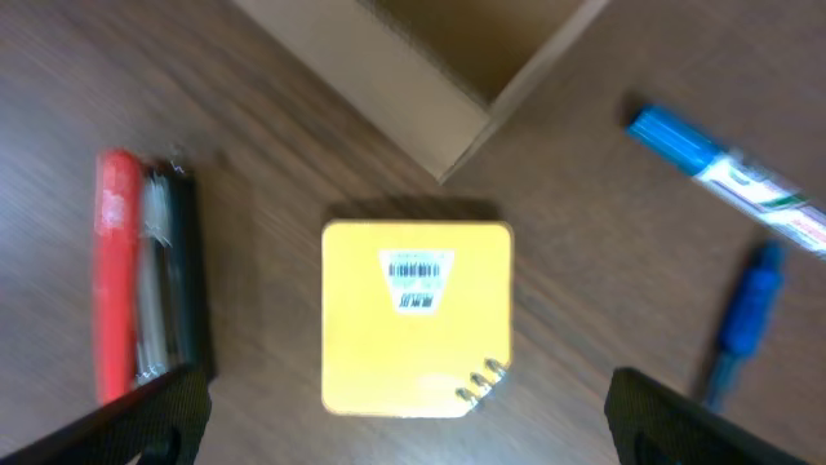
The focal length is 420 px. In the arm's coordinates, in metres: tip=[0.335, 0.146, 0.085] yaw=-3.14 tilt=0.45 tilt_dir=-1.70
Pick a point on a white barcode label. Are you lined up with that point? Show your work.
White barcode label: at (414, 269)
Spot straight below the gripper: (397, 318)
Offset right in the picture ≈ 0.007 m
Offset up in the picture ≈ 0.020 m
Picture right, in the arm's axes = (cos(yaw), sin(yaw)) = (cos(-3.14), sin(-3.14)) = (-1.000, -0.002)
Picture up, in the arm's axes = (-sin(yaw), cos(yaw)) = (0.002, -1.000)
Move = offset right × picture right + offset up × picture up = 0.007 × (-1.000, -0.002) + 0.020 × (0.002, -1.000) = (-0.007, -0.020) m
New position = tip + move = (0.335, 0.146) + (-0.007, -0.020) = (0.328, 0.126) m
Length of the move = √((-0.007)² + (-0.020)²) = 0.021 m
Lined up (within 0.02 m)? 0.021 ≥ 0.02, so no
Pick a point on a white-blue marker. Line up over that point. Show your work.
White-blue marker: at (741, 181)
Spot straight below the gripper: (397, 318)
Offset right in the picture ≈ 0.150 m
Offset up in the picture ≈ 0.060 m
Picture right, in the arm's axes = (cos(yaw), sin(yaw)) = (cos(-3.14), sin(-3.14)) = (-1.000, -0.002)
Picture up, in the arm's axes = (-sin(yaw), cos(yaw)) = (0.002, -1.000)
Move = offset right × picture right + offset up × picture up = 0.150 × (-1.000, -0.002) + 0.060 × (0.002, -1.000) = (-0.150, -0.060) m
New position = tip + move = (0.335, 0.146) + (-0.150, -0.060) = (0.185, 0.086) m
Length of the move = √((-0.150)² + (-0.060)²) = 0.162 m
Lined up before moving (within 0.02 m)? 0.162 ≥ 0.02, so no
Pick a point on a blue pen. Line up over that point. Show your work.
Blue pen: at (746, 317)
Spot straight below the gripper: (397, 318)
Offset right in the picture ≈ 0.157 m
Offset up in the picture ≈ -0.001 m
Picture right, in the arm's axes = (cos(yaw), sin(yaw)) = (cos(-3.14), sin(-3.14)) = (-1.000, -0.002)
Picture up, in the arm's axes = (-sin(yaw), cos(yaw)) = (0.002, -1.000)
Move = offset right × picture right + offset up × picture up = 0.157 × (-1.000, -0.002) + (-0.001) × (0.002, -1.000) = (-0.157, 0.001) m
New position = tip + move = (0.335, 0.146) + (-0.157, 0.001) = (0.178, 0.147) m
Length of the move = √((-0.157)² + 0.001²) = 0.157 m
Lined up before moving (within 0.02 m)? 0.157 ≥ 0.02, so no
